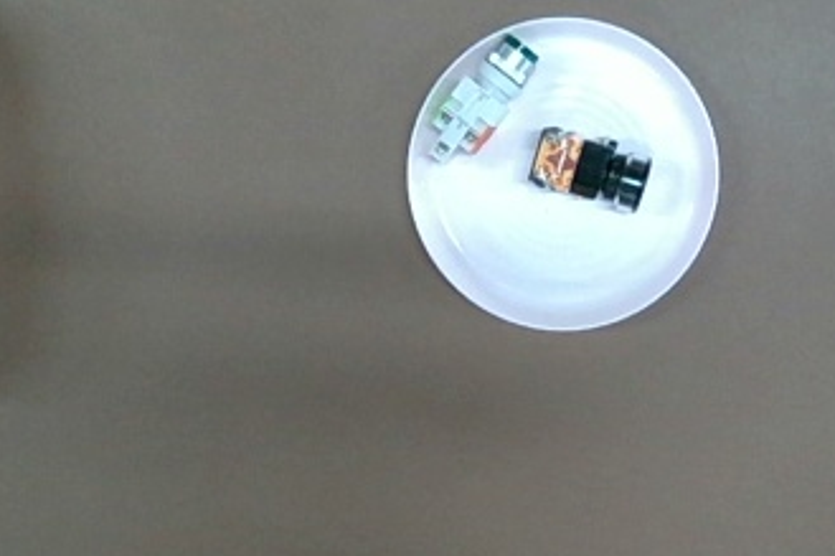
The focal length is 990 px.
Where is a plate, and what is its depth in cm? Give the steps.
Pixel: (557, 262)
Edges: (407, 173), (716, 173)
Span in pixels = 716 - 407 = 309 px
True span: about 18.4 cm
Depth = focal length * true span / span in pixels = 990 * 18.4 / 309 = 59.0 cm
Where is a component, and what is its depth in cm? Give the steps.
Pixel: (465, 118)
Edges: (434, 158), (526, 46)
Span in pixels = sqrt((526 - 434)^2 + (158 - 46)^2) = 145 px
True span: about 8.2 cm
Depth = focal length * true span / span in pixels = 990 * 8.2 / 145 = 56.0 cm
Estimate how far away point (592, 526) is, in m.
0.628
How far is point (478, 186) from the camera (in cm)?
59.9
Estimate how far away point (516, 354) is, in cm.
61.5
